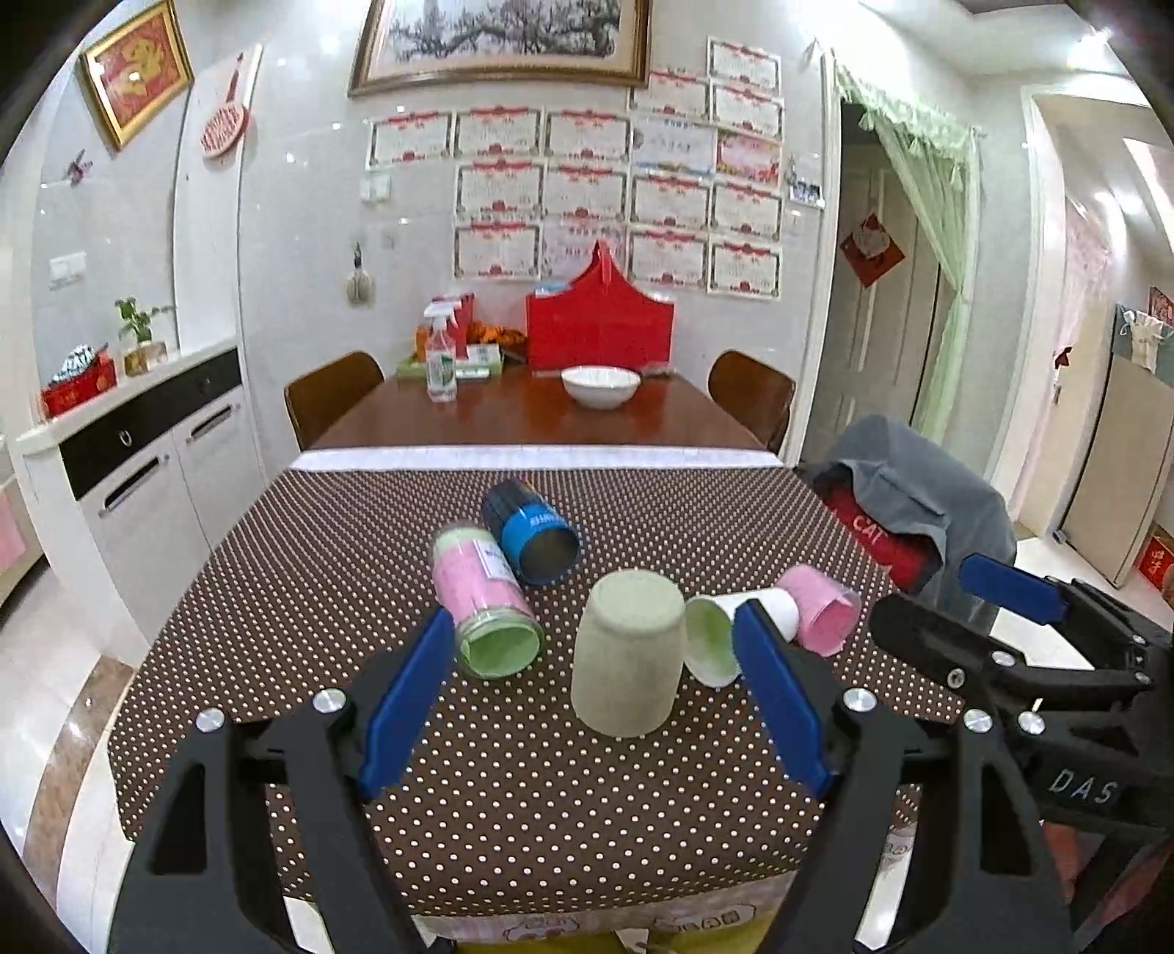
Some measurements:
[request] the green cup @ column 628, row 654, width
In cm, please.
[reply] 6.9 cm.
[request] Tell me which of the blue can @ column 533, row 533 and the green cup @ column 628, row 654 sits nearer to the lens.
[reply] The green cup.
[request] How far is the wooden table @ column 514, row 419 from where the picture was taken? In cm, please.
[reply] 84.8 cm.
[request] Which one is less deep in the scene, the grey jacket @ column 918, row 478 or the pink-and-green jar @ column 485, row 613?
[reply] The pink-and-green jar.
